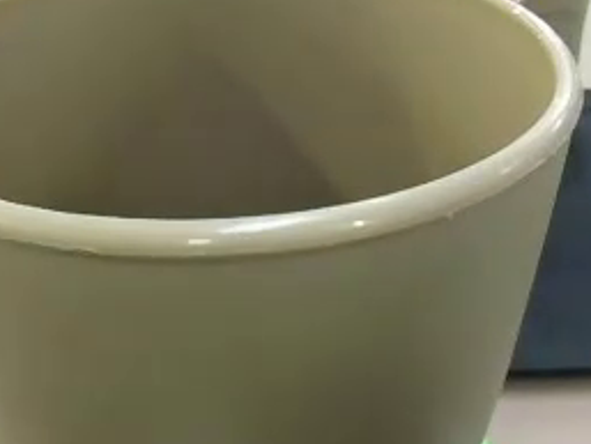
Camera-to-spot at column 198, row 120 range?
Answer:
About 12.9 cm.
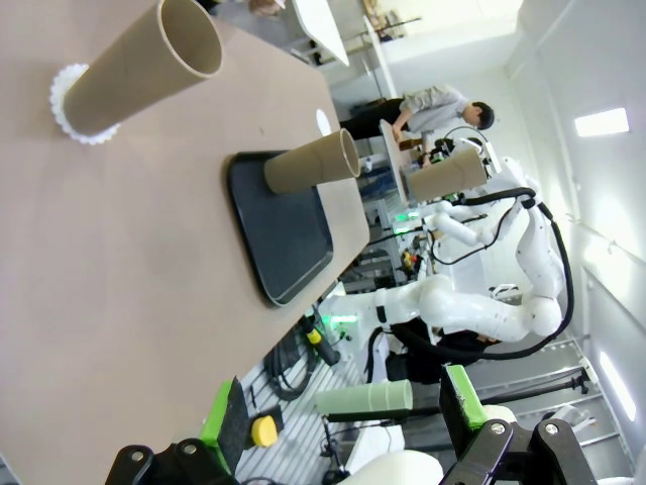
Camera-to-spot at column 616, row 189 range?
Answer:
About 241.5 cm.
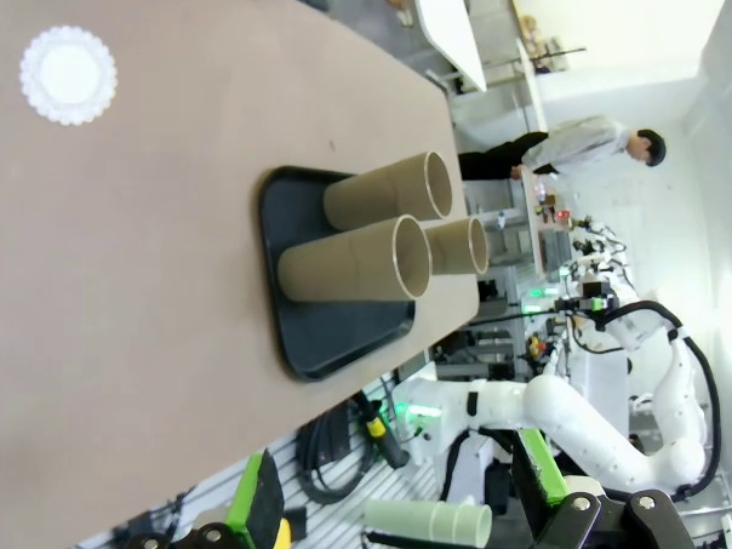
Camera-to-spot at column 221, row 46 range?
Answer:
About 45.2 cm.
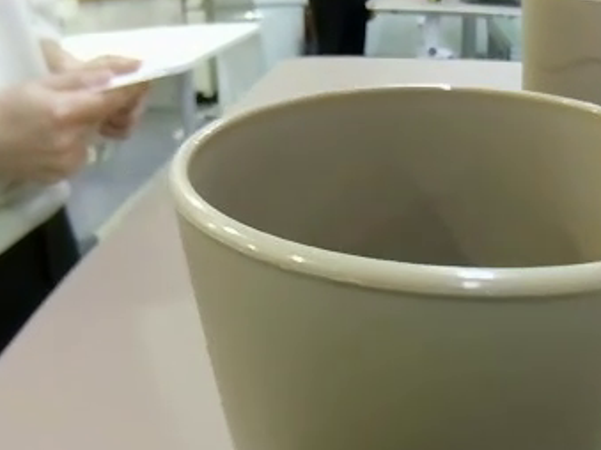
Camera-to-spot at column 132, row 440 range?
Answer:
About 26.4 cm.
